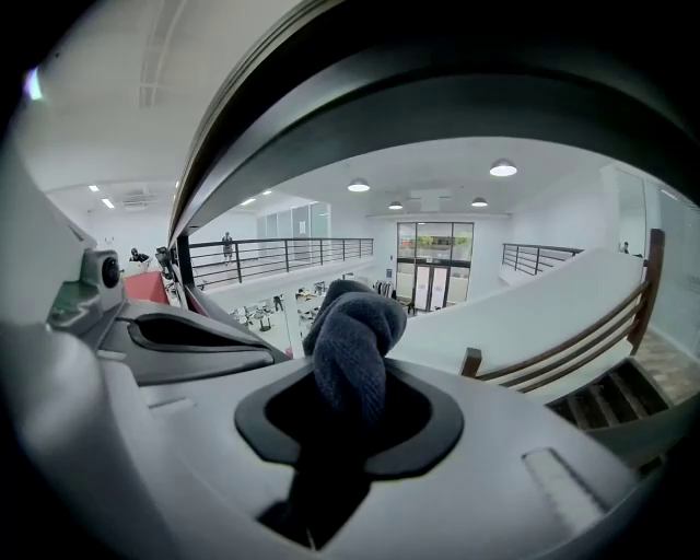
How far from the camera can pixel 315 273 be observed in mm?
4676

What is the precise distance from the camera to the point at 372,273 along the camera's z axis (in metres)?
8.665

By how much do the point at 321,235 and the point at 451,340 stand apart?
5391 mm

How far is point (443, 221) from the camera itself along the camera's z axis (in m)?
6.648

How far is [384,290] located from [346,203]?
14.590 ft

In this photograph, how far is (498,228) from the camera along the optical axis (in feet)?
17.514

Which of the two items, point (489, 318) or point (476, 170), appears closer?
point (489, 318)

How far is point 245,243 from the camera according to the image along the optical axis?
119.40 inches

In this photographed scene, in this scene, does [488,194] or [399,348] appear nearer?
[399,348]

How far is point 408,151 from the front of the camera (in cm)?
366.4

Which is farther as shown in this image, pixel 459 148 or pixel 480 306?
pixel 459 148

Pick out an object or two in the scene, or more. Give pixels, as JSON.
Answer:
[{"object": "cloth", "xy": [353, 334]}]

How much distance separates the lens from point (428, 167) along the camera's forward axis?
170.41 inches

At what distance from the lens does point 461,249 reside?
6.505 meters

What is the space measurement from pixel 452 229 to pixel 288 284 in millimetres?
6852

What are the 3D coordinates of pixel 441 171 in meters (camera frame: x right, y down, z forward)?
(2.726, -3.349, 4.376)

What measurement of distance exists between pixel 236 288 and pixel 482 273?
8367mm

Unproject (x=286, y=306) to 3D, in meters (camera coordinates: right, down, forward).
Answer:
(-1.811, 0.781, 4.148)
